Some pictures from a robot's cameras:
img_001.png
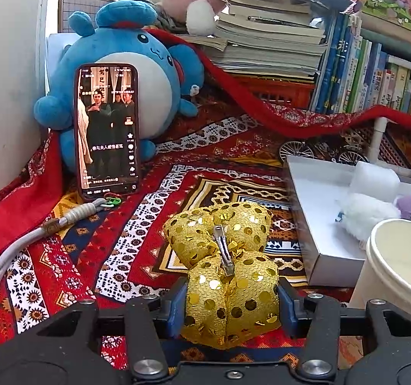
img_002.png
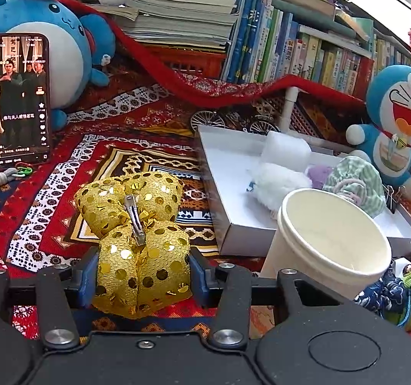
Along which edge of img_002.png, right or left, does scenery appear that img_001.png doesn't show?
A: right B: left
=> A
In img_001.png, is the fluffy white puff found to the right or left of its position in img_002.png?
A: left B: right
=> B
